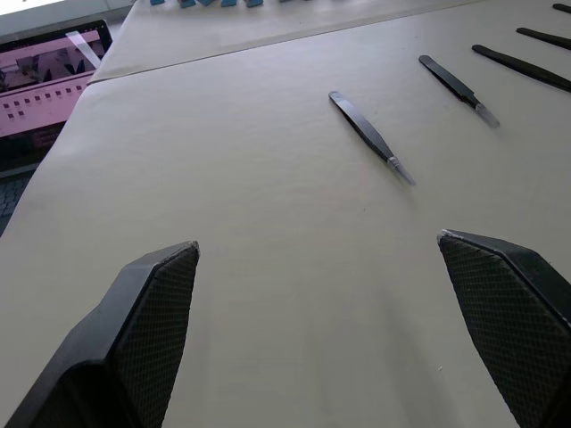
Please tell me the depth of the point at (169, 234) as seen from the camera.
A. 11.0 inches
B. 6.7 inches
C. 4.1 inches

B

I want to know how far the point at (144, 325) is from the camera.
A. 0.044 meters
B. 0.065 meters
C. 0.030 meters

B

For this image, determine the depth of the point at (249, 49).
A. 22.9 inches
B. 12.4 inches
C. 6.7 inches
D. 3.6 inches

B

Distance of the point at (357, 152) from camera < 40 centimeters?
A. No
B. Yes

B

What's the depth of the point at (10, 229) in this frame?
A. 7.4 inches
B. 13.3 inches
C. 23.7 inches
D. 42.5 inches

A

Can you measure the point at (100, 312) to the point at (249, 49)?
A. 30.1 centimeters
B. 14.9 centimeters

A

